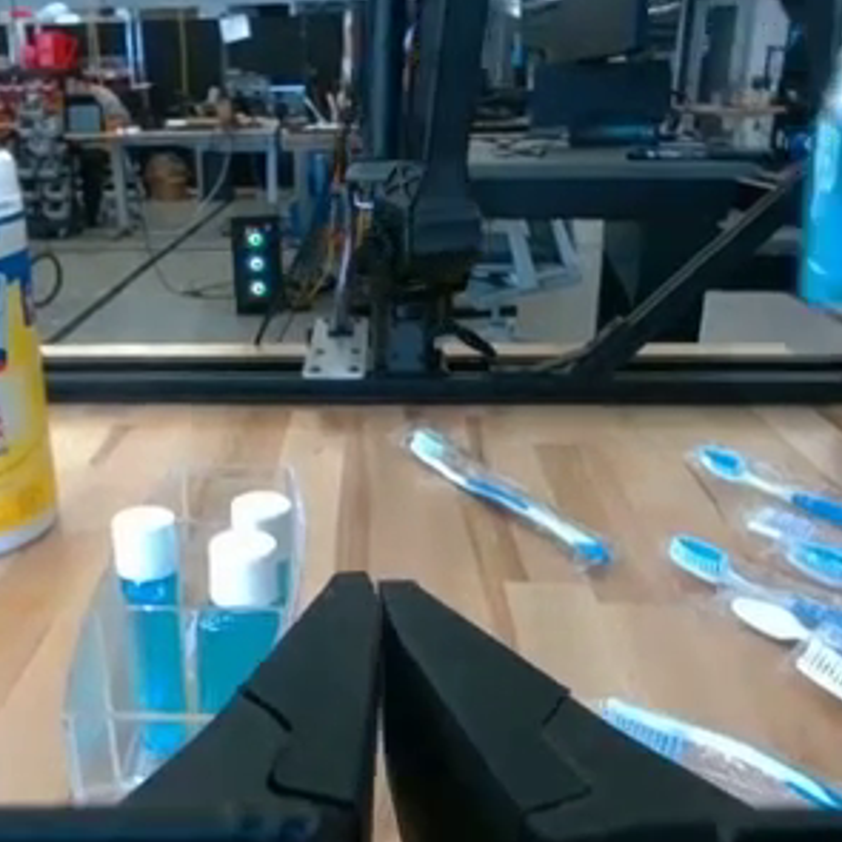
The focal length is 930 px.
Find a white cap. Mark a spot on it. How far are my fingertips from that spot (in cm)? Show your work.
Where the fingertips would meet: pixel (376, 617), depth ≈ 11.0 cm
White cap: pixel (146, 540), depth ≈ 32.5 cm
Forward = object depth - fingertip depth = 32.5 - 11.0 = 21.5 cm
Right of the fingertips ≈ -6.1 cm
Down from the fingertips ≈ 1.1 cm
Straight-line distance = √(forward² + right² + down²) = √(21.5² + (-6.1)² + 1.1²) = 22.4 cm
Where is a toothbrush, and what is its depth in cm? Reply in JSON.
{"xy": [432, 446], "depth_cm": 62.6}
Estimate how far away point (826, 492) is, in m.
0.548
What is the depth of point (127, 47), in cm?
459.6
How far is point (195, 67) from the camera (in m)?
4.609
